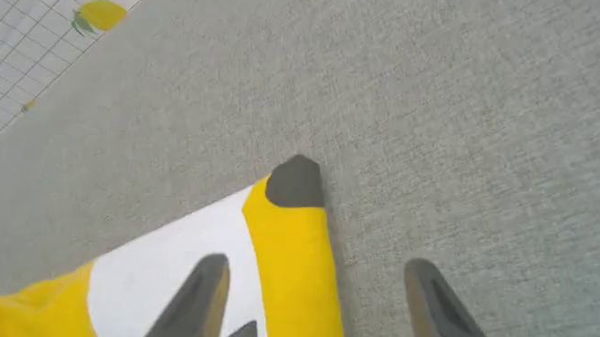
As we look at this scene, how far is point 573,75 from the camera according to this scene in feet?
0.41

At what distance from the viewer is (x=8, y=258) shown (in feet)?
0.97

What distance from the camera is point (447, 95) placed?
14.5cm

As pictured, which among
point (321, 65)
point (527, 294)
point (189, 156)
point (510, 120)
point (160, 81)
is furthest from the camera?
point (160, 81)

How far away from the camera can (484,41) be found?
0.14m

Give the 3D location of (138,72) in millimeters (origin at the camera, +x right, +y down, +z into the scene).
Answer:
(-101, -59, 290)

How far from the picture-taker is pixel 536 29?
137 mm

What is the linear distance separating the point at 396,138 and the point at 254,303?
2.85 inches

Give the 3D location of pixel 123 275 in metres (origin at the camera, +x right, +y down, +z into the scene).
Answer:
(-0.077, 0.047, 0.190)

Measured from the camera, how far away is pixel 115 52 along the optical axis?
0.33 m

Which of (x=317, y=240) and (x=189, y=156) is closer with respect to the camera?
(x=317, y=240)

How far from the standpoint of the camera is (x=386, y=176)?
0.476 ft

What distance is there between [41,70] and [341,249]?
1.13 m

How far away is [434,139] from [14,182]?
1.131ft

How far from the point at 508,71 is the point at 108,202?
7.94 inches

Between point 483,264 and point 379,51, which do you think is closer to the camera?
point 483,264

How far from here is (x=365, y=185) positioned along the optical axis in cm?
14.8

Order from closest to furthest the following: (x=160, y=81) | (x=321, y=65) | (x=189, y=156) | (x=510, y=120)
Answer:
(x=510, y=120) → (x=321, y=65) → (x=189, y=156) → (x=160, y=81)

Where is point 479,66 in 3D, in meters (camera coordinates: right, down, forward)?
(0.056, -0.031, 0.142)

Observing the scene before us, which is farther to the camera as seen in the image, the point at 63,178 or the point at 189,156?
the point at 63,178

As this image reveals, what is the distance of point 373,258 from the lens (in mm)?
136

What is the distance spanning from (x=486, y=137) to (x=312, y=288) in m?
0.07

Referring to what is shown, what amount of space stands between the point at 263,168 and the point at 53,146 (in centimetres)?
22.3
